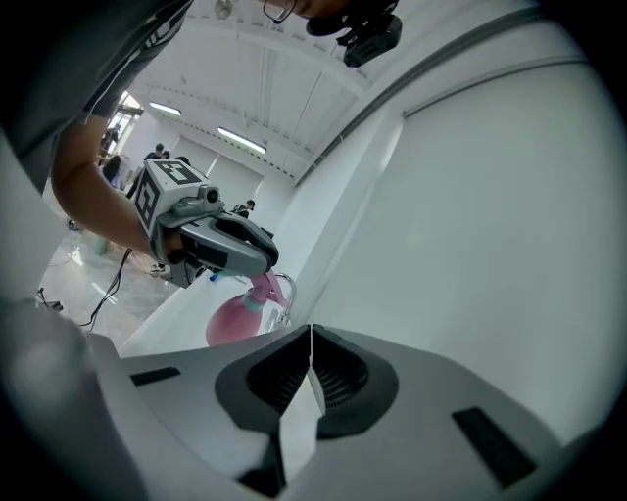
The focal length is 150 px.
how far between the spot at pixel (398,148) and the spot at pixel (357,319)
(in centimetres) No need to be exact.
104 centimetres

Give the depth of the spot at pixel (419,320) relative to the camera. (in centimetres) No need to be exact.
34 centimetres

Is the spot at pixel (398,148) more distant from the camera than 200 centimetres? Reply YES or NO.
NO

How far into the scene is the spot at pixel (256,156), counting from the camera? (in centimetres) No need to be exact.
360 centimetres

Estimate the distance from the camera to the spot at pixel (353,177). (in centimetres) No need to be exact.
80 centimetres

